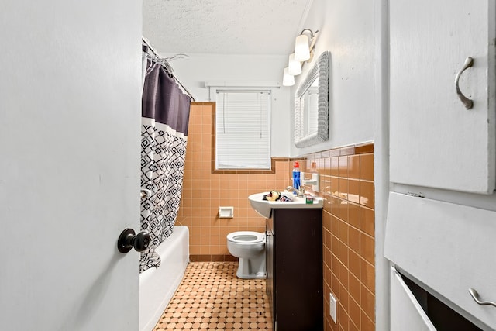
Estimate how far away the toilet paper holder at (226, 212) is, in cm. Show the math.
Edge pixels: (218, 212), (233, 212)
Physical size ≈ 17.9 cm
Size in pixels = 233 - 218 = 15 px
Focal length ≈ 240 px
Distance = focal length × physical size / size in pixels = 240 × 17.9 / 15 = 286.4 cm
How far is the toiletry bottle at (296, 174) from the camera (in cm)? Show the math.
Edge pixels: (296, 161), (296, 189)
Physical size ≈ 25.9 cm
Size in pixels = 189 - 161 = 28 px
Distance = focal length × physical size / size in pixels = 240 × 25.9 / 28 = 222.0 cm
